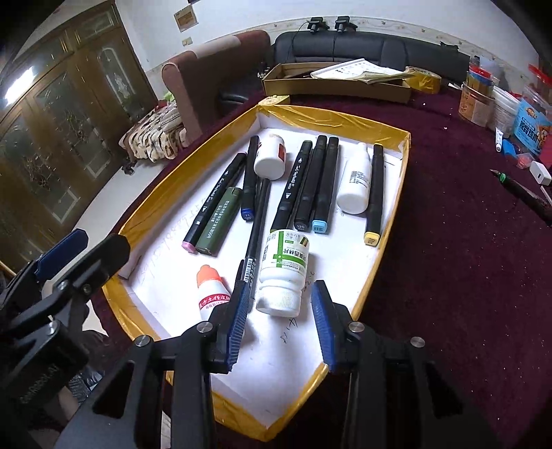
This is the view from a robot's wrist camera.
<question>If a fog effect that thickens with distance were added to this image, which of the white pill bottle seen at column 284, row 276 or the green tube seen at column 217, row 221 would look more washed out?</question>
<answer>the green tube</answer>
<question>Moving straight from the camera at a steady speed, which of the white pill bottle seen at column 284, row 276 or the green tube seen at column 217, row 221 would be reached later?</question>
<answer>the green tube</answer>
